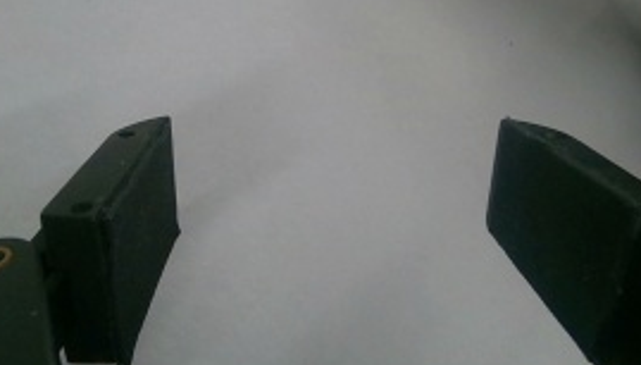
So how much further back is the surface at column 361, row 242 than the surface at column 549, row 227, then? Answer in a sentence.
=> Measured from the camera, the surface at column 361, row 242 sits behind the surface at column 549, row 227 by 80 mm.
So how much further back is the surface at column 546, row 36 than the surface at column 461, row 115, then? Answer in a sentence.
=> Measured from the camera, the surface at column 546, row 36 sits behind the surface at column 461, row 115 by 54 mm.
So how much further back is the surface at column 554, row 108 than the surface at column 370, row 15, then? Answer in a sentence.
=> Measured from the camera, the surface at column 554, row 108 sits behind the surface at column 370, row 15 by 44 mm.
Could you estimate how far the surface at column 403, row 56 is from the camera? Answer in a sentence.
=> The range from the camera to the surface at column 403, row 56 is 212 mm.
